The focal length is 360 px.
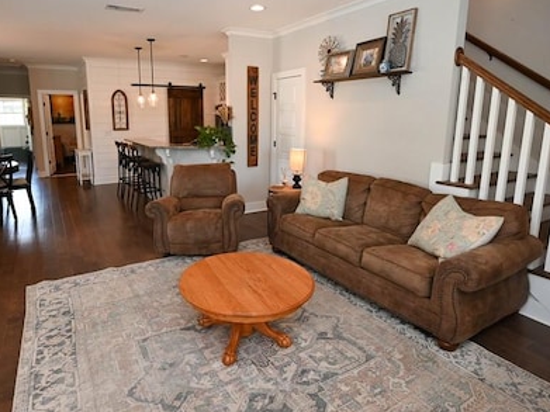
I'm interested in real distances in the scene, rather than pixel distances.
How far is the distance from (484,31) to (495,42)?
0.18 meters

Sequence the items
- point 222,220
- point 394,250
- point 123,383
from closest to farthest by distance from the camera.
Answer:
point 123,383 → point 394,250 → point 222,220

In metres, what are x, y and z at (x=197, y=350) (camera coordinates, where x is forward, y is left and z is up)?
(2.33, 0.51, -0.91)

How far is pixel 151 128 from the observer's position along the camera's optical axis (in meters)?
7.70

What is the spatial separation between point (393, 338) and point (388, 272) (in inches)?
16.9

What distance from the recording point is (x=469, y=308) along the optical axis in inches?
96.0

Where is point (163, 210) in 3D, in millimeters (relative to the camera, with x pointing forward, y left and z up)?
(3576, 1144, -32)

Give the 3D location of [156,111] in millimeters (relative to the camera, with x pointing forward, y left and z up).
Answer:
(7637, 2657, 2114)

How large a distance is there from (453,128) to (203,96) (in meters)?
6.28

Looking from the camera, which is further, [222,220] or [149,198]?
[149,198]

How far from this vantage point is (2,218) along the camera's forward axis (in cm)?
491

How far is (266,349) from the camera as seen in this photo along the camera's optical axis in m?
2.39

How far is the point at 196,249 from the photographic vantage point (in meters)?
3.68

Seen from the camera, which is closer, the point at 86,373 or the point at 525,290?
the point at 86,373

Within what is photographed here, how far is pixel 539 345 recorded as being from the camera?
8.59ft

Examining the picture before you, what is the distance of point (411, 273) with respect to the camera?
2.58 meters

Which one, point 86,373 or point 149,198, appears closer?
point 86,373

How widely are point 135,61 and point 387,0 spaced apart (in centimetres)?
541

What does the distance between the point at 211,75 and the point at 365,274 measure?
22.8 ft

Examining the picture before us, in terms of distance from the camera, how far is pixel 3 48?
5.43 metres

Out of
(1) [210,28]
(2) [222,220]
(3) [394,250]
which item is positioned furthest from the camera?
(1) [210,28]

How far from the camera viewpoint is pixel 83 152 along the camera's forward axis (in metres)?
7.14

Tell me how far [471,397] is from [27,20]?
212 inches
